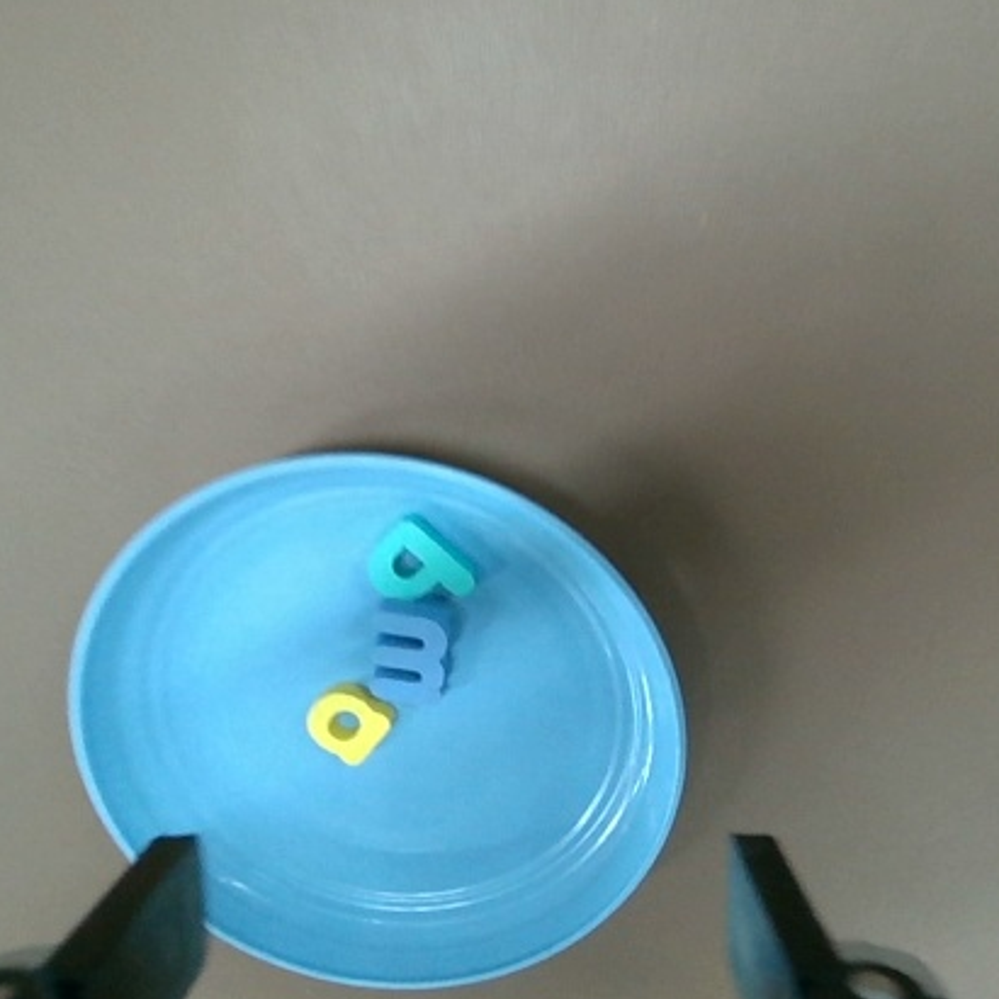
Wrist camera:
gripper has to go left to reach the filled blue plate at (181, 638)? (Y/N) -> Y
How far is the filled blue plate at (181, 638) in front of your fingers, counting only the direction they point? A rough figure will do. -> Looking down the gripper's axis, the fingertips are behind the filled blue plate at (181, 638) by 0.14 m.
